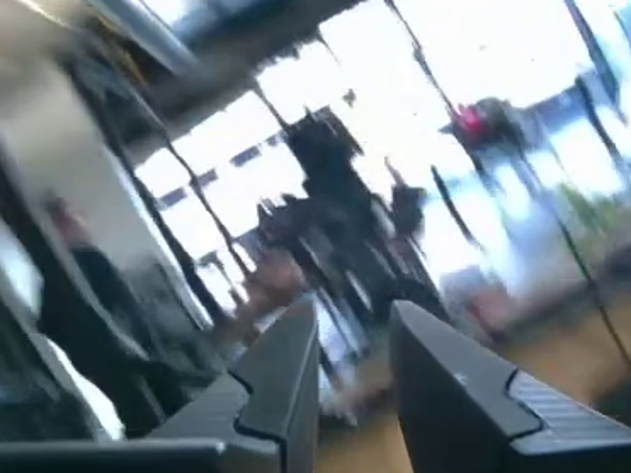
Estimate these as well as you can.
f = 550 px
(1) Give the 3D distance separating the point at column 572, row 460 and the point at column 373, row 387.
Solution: approx 28.9 in
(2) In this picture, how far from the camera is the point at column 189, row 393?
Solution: Estimated at 29.2 in.
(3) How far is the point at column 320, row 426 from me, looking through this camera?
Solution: 29.7 in or so.
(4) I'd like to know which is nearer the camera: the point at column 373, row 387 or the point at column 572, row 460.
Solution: The point at column 572, row 460, I think.
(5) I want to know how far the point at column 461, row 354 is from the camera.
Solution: Approximately 3.2 in.
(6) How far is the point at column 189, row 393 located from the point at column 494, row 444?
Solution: I'd say 28.7 in.
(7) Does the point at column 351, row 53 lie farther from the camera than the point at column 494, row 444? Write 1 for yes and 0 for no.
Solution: 1
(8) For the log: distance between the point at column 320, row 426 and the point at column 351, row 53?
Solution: Close to 113.9 in.
